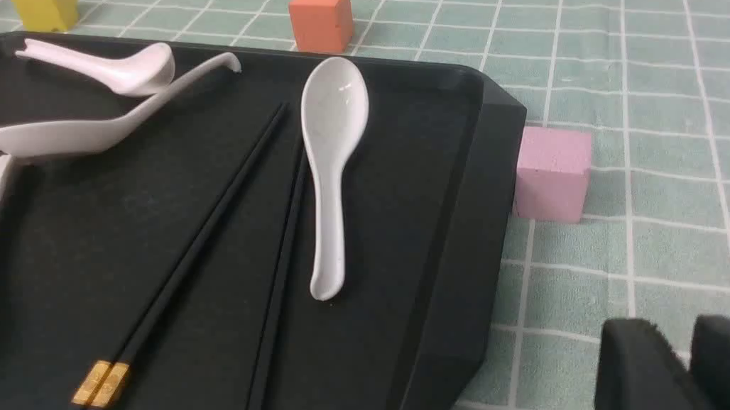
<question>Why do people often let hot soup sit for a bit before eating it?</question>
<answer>They let it cool so that it doesn't burn their mouth.</answer>
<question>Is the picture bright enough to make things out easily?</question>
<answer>Yes, the scene is evenly lit and the objects are easy to make out.</answer>
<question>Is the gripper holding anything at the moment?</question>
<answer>No, the dark gripper fingers at the lower right don't appear to be holding anything.</answer>
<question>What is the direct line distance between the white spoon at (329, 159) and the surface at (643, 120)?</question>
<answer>18.9 cm</answer>
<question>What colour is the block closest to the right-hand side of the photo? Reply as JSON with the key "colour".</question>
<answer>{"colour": "pink"}</answer>
